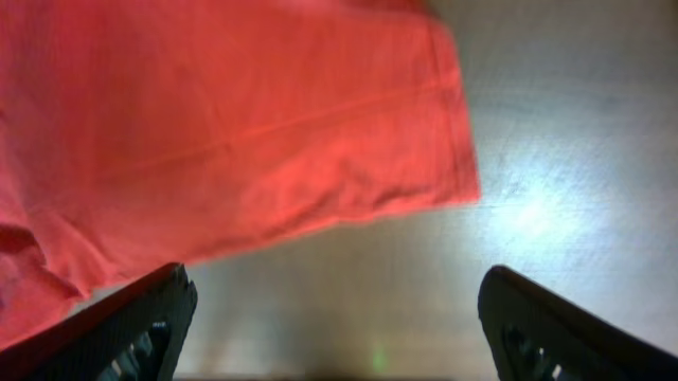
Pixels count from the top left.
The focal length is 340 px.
Query: How far away from the viewer does the point at (670, 149) sit in inches?
Result: 8.9in
Query: Which is at a greater distance from the camera, the point at (164, 316) or the point at (273, 337)?
Result: the point at (273, 337)
Query: Give me the direct distance from the point at (164, 316) to the point at (624, 276). (in inches)
Result: 13.6in
Query: What depth does the camera see the point at (586, 197) at in inches?
Result: 9.8in
Query: closer to camera: the point at (624, 276) or the point at (128, 90)?
Result: the point at (128, 90)
Query: Now find how far the point at (273, 337) is from the point at (128, 90). (in inches)
Result: 10.8in
Query: dist the point at (586, 197) to the point at (584, 93) in inches?
Result: 3.1in
Query: The point at (584, 93) is how far from the camera in inches?
Result: 8.4in
